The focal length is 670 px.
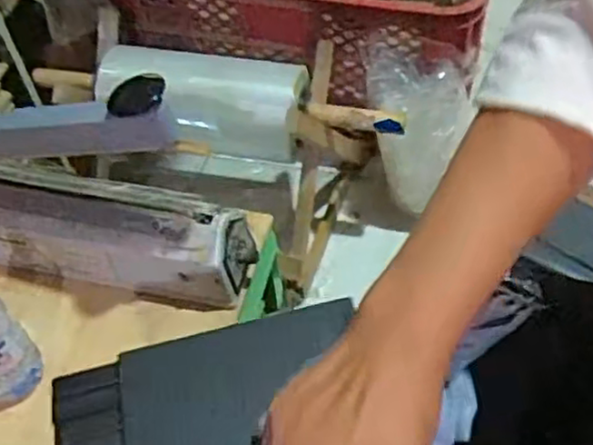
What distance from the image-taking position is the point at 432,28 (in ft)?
3.227

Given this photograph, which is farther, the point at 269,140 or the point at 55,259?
the point at 269,140

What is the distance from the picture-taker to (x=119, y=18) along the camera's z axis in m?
1.052

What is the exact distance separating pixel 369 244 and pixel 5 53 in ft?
1.939

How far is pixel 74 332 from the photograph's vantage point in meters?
0.632

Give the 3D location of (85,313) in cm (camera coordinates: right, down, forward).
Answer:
(-19.9, 8.6, 64.4)

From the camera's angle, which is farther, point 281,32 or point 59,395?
point 281,32

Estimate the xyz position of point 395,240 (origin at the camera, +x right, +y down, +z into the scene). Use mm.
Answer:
(164, 29, 1112)

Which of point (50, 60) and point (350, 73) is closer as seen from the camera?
point (50, 60)

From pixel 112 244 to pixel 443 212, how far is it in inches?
14.38

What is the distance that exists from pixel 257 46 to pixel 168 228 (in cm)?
57.1

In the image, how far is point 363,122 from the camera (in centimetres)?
91.8

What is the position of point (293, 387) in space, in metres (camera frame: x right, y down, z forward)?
(-0.001, 0.084, 0.341)

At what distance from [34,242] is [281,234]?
41.4cm

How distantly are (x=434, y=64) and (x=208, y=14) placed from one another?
35.7cm

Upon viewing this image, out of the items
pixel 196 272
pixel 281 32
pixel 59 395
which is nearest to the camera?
pixel 59 395

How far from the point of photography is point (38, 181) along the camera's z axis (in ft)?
2.094

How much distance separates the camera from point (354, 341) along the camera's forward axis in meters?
0.331

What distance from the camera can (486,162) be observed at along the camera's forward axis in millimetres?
334

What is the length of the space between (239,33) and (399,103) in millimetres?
290

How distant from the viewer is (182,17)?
106.7 cm

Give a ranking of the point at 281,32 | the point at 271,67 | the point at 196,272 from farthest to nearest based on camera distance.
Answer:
the point at 281,32, the point at 271,67, the point at 196,272

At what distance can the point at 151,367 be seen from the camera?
16.81 inches
